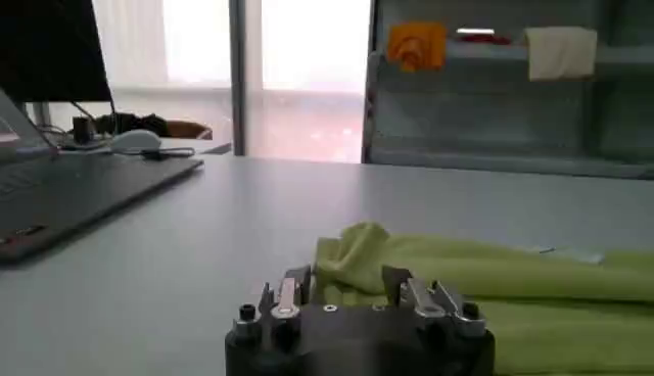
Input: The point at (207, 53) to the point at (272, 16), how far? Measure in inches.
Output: 15.5 inches
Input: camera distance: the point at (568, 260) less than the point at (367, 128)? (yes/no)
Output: Yes
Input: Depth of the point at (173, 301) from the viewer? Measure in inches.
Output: 8.1 inches
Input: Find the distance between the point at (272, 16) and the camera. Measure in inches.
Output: 65.8 inches
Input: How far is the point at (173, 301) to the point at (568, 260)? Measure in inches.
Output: 11.4 inches
